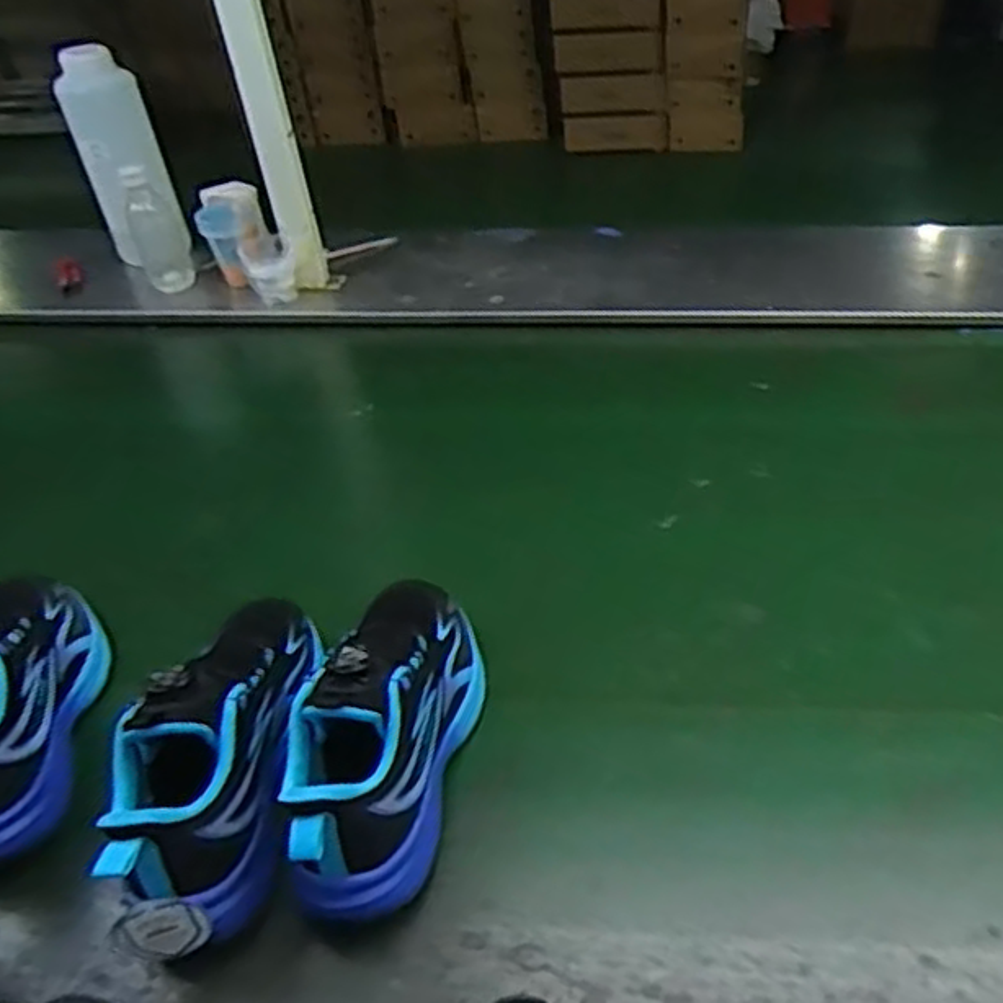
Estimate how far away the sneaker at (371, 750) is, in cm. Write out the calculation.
Opposite edges: (428, 581), (321, 918)
Physical span across the view ≈ 22.5 cm
Span in the image = sqrt((428 - 321)^2 + (918 - 581)^2) = 354 px
Focal length ≈ 970 px
Distance = focal length * physical span / span in the image = 970 * 22.5 / 354 = 61.7 cm
